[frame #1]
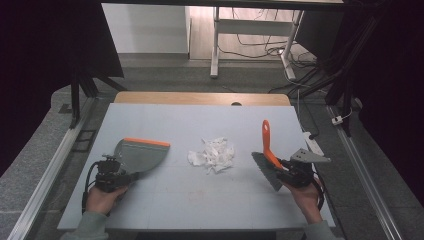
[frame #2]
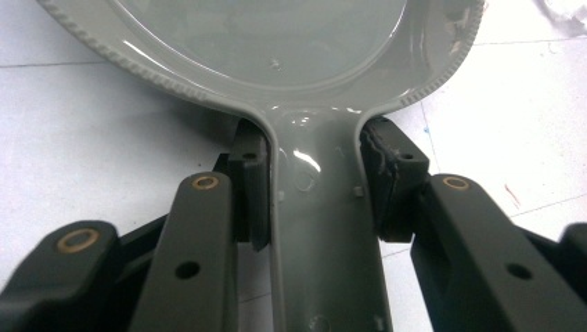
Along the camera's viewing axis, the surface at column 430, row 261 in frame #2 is 8 cm out.
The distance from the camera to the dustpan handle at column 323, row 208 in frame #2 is 9 cm.
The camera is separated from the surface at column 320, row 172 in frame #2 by 9 cm.
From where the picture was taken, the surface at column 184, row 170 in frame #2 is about 11 cm away.
